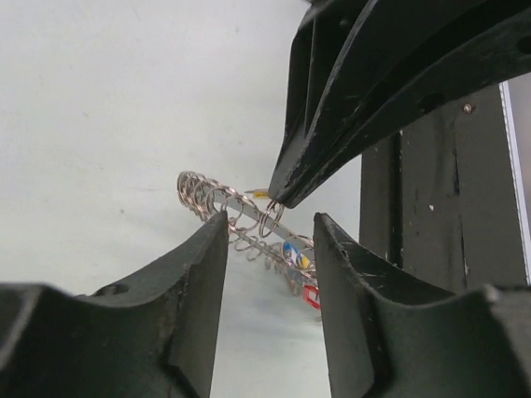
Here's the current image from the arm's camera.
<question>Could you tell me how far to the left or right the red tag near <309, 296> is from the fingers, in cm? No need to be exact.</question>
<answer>4 right</answer>
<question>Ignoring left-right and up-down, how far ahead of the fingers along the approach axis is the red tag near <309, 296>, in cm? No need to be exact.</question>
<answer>5</answer>
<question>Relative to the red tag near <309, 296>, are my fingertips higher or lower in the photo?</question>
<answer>higher</answer>
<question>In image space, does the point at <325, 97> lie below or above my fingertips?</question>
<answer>above</answer>
